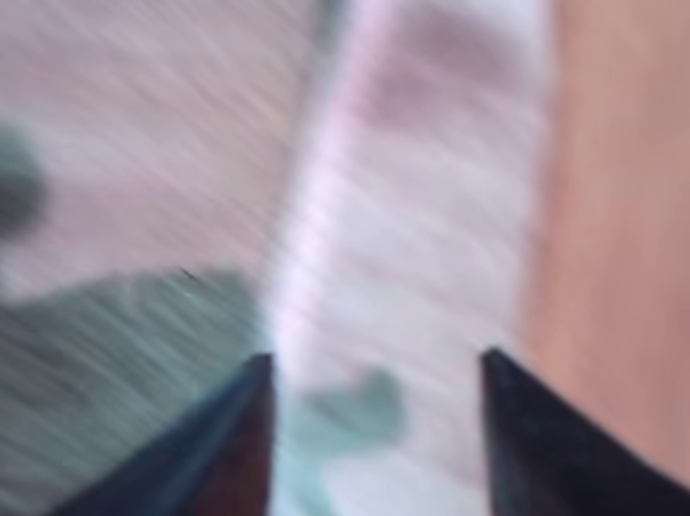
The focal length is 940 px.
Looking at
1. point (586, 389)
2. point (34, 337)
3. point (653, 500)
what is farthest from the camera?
point (586, 389)

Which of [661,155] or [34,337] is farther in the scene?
[661,155]

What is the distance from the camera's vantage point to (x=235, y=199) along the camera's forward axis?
264mm

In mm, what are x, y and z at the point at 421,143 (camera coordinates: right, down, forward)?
(23, -34, 278)

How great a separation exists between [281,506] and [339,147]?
0.100 m

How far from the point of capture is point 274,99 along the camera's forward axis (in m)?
0.271

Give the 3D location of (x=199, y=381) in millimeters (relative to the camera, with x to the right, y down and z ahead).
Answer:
(-39, 33, 255)

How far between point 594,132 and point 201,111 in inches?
4.79

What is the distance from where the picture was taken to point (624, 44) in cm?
30.0

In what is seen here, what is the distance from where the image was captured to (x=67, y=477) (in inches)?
9.70

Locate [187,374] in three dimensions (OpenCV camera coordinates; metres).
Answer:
(-0.042, 0.031, 0.255)

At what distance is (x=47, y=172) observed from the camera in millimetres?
256

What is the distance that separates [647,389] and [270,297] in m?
0.114

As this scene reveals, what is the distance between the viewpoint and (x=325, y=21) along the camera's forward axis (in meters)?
0.278

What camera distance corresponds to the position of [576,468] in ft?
0.319

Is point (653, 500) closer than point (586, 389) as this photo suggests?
Yes

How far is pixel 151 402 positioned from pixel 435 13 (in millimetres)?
141

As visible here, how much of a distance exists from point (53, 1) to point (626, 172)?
17.9 cm

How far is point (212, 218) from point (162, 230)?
0.55 inches

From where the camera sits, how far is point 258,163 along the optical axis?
10.52 inches

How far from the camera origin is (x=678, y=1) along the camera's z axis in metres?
0.307

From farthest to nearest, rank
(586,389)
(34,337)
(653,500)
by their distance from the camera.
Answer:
1. (586,389)
2. (34,337)
3. (653,500)

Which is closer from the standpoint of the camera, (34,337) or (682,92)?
(34,337)
